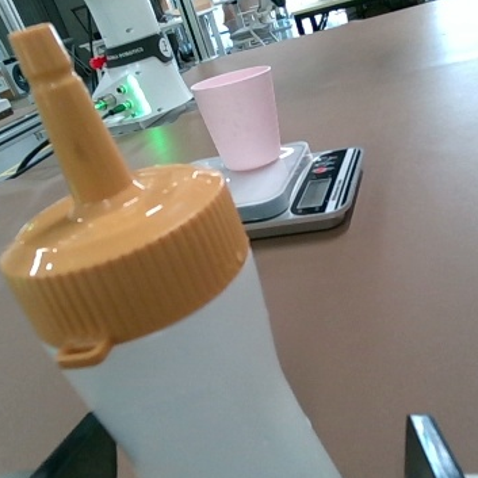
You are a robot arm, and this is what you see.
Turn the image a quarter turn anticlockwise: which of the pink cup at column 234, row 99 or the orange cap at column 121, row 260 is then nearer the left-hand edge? the pink cup
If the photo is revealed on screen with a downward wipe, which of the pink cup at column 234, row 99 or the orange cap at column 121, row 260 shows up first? the pink cup
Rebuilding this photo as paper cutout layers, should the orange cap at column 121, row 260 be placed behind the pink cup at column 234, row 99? no
